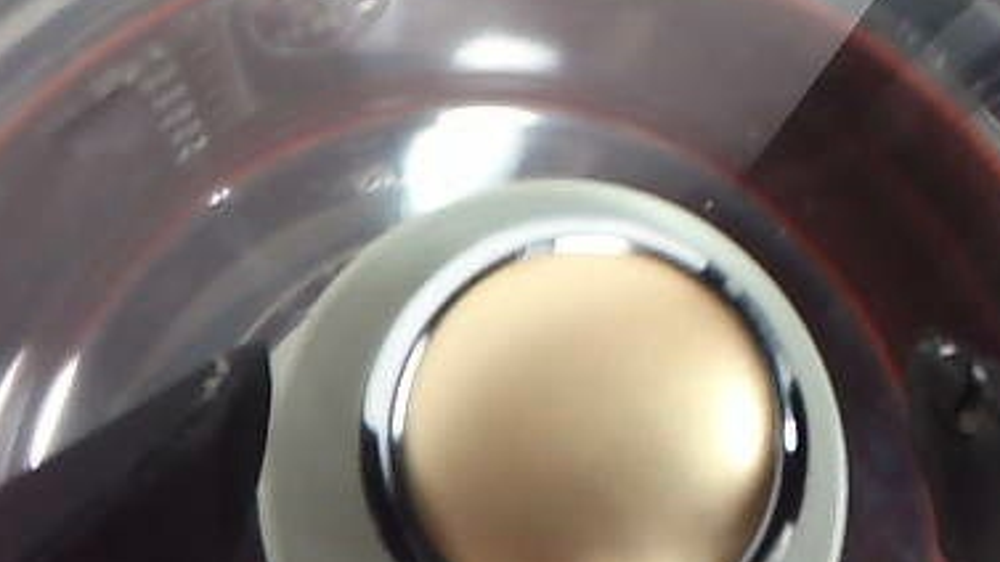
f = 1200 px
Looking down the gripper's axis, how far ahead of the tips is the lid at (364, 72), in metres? 0.102 metres
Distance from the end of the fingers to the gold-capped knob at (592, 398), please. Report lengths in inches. 0.2 inches
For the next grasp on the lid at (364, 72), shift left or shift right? Left
